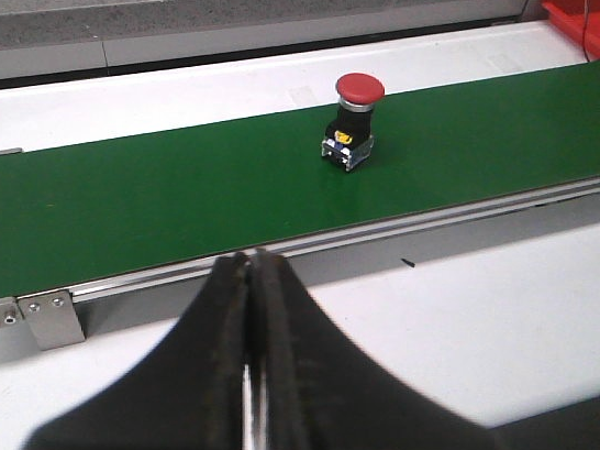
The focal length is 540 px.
With respect to the red button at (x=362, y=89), does the red tray at (x=564, y=4) appear down or up in the frame?
A. up B. down
A
If someone dragged the red tray at (x=564, y=4) to the red button, would that drag bring the object closer to the camera or farther from it?
A. farther B. closer
B
Left or right: which way does the red button travel to reach the red tray at (x=564, y=4) in this shot?
A. right B. left
A
Is the red button under 8 cm wide?
A. Yes B. No
A
